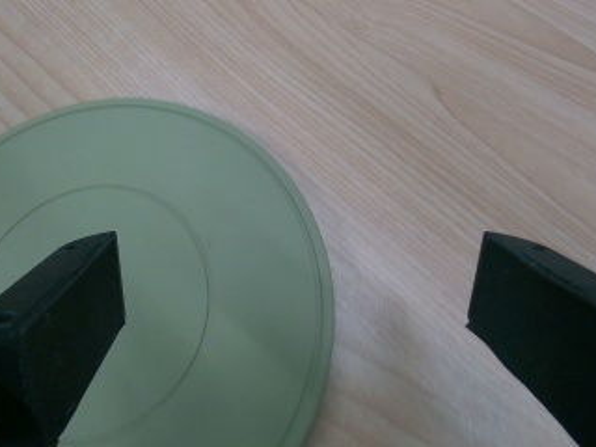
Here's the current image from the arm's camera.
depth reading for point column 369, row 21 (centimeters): 18.4
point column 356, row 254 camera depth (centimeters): 15.0
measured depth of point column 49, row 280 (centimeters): 6.7
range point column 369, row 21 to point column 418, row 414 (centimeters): 16.0
